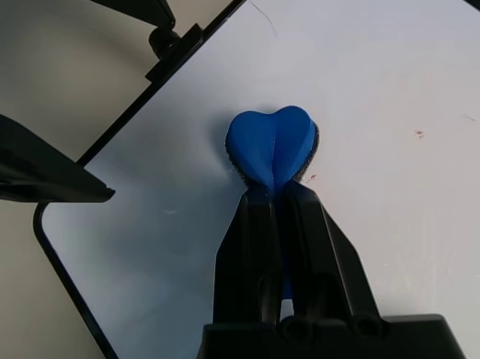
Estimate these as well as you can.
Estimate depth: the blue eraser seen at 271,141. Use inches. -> 5.6
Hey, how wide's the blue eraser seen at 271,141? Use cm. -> 3.7
